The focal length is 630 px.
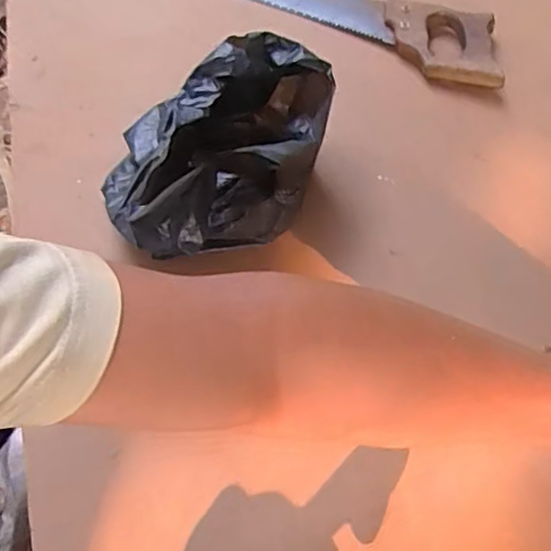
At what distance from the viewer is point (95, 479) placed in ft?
1.363

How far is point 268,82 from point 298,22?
187 millimetres

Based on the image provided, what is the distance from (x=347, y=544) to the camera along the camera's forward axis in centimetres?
41.1

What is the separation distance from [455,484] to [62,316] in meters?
0.297

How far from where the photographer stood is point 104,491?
41.6cm

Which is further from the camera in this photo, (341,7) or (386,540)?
(341,7)

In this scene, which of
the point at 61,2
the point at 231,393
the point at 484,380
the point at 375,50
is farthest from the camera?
the point at 61,2

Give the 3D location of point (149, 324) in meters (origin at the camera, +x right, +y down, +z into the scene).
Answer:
(-0.051, 0.020, 0.263)

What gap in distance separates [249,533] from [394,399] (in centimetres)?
17.0

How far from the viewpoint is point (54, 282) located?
0.247 meters

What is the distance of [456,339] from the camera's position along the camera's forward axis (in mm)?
319

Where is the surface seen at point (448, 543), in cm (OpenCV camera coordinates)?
(11.0, 16.9, 40.8)

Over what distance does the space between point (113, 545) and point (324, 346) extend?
0.221 m

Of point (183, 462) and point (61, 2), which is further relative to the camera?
point (61, 2)

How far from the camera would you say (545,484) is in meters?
0.420

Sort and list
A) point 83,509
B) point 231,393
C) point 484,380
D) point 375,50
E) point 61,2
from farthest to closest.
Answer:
1. point 61,2
2. point 375,50
3. point 83,509
4. point 484,380
5. point 231,393

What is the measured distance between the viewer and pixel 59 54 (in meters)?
0.696

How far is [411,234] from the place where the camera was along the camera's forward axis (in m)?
0.546

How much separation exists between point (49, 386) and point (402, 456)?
270mm

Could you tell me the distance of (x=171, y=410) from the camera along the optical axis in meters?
0.268

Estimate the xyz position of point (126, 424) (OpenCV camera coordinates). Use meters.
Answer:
(-0.061, 0.061, 0.266)

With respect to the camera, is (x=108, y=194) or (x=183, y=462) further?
(x=108, y=194)

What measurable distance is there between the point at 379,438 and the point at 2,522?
0.580 m
